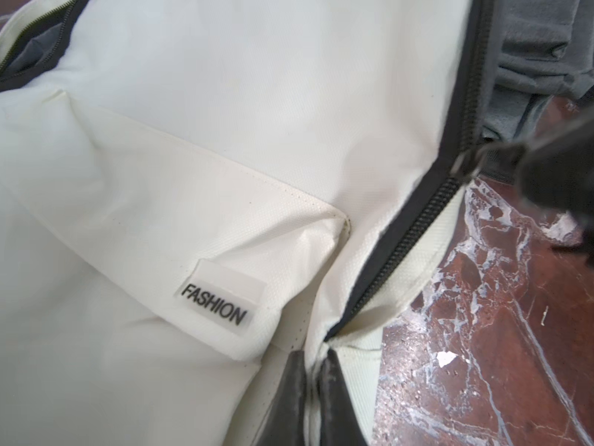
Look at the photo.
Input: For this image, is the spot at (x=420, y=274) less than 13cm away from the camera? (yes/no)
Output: Yes
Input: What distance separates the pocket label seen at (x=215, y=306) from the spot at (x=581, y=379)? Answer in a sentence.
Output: The straight-line distance between the pocket label seen at (x=215, y=306) and the spot at (x=581, y=379) is 28cm.
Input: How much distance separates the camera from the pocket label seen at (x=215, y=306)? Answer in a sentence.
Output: The pocket label seen at (x=215, y=306) sits 11cm from the camera.
